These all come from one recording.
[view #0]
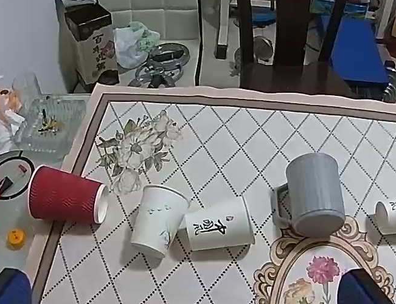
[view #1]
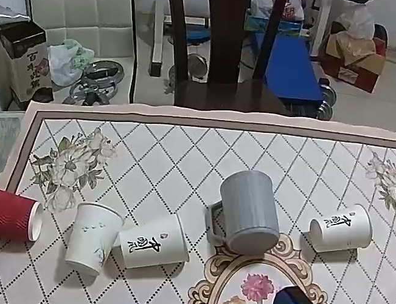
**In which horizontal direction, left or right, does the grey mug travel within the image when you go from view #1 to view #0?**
right

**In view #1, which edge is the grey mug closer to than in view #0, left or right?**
left

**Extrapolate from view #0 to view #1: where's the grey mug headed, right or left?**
left

